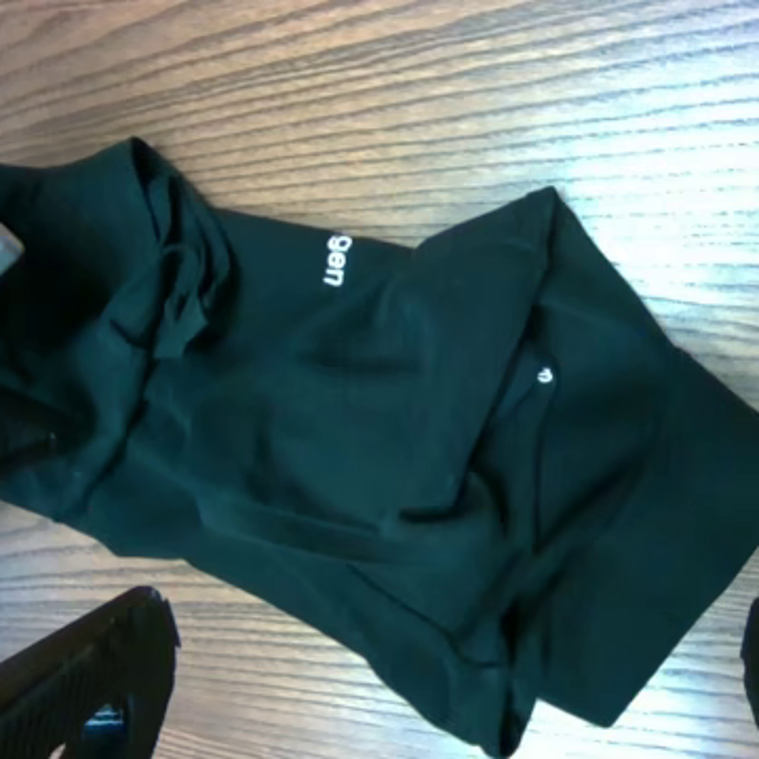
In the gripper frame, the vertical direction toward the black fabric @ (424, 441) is down.
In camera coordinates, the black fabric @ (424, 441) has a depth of 29.5cm.
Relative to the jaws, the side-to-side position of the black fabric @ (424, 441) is 1.5cm left.
